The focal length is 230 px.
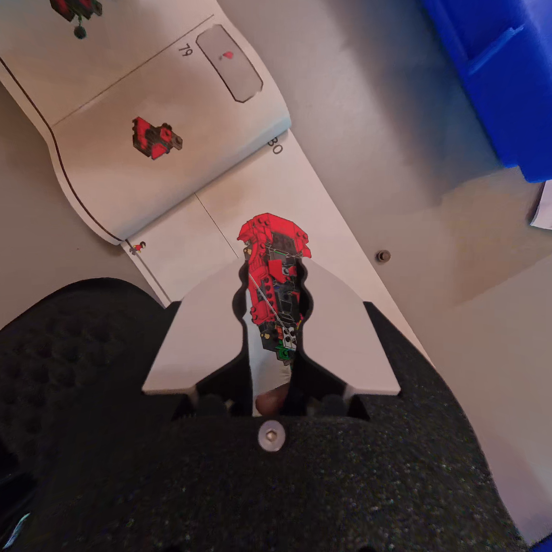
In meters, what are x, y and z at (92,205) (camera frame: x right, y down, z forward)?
(-0.099, -0.038, 0.125)

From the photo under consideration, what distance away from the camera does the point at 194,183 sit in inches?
5.33

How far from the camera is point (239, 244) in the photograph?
14.7 cm

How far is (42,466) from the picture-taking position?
0.465 feet

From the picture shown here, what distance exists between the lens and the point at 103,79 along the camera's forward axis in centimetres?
13.5

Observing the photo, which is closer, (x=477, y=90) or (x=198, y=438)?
(x=198, y=438)

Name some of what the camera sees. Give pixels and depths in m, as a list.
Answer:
- desk (388, 119): 0.140 m
- instruction booklet (167, 167): 0.126 m

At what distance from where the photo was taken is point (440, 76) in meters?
0.137

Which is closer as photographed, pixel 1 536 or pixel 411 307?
pixel 411 307

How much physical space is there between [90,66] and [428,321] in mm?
257

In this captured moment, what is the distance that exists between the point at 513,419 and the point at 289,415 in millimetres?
152

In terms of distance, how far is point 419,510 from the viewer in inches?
1.58

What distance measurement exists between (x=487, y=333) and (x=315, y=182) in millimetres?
150

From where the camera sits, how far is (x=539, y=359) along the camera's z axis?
0.154m

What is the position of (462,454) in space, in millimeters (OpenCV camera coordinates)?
(40, 39, 50)

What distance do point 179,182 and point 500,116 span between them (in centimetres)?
16.8

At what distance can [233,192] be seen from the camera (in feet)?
0.471
